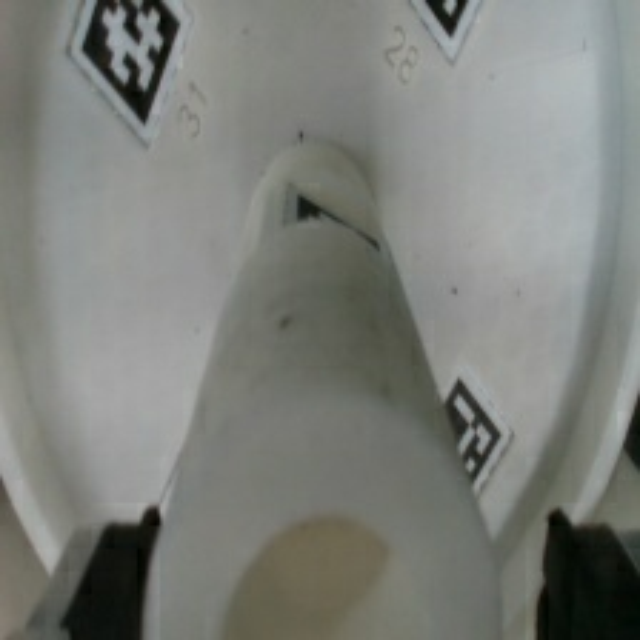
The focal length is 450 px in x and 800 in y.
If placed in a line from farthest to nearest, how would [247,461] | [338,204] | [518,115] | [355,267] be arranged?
[518,115]
[338,204]
[355,267]
[247,461]

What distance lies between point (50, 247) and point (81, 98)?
28 millimetres

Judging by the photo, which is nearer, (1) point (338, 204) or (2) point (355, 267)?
(2) point (355, 267)

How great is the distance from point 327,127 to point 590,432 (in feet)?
0.327

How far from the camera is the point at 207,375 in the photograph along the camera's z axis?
0.068 metres

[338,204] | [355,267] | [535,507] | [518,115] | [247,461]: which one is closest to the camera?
[247,461]

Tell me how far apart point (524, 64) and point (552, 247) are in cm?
3.3

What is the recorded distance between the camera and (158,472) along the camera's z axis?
0.502 ft

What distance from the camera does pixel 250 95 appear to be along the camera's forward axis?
12.9 centimetres

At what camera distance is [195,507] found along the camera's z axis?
48 mm

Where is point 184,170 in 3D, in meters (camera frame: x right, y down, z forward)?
(-0.041, -0.024, 0.133)

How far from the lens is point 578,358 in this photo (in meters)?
0.147

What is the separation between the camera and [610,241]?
13.8 cm

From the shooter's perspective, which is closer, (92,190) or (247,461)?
(247,461)

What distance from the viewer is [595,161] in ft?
0.442

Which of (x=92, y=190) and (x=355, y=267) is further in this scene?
(x=92, y=190)

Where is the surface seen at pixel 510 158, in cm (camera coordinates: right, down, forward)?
(5.5, -2.6, 13.5)

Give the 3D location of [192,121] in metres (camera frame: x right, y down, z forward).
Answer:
(-0.038, -0.031, 0.130)

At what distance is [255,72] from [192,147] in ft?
0.073

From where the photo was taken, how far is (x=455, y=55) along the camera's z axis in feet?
0.422

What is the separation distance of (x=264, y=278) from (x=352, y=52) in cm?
7.2

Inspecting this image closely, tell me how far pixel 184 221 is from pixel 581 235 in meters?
0.121

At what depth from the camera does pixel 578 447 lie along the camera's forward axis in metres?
0.148
